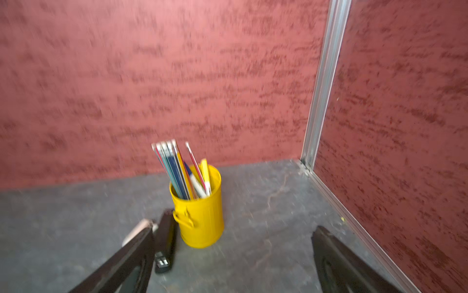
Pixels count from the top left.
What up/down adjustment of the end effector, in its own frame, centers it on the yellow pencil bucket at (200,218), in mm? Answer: Move the gripper 150 mm down.
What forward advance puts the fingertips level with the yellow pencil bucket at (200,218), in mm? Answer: Still 142 mm.
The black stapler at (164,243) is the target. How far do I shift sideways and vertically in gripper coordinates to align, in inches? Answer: It's 4.6 in to the left and 7.2 in down in the gripper's frame.
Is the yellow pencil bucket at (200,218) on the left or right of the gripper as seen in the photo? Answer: Should be left.
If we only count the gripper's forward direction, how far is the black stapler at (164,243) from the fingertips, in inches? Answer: Approximately 4.7 in.
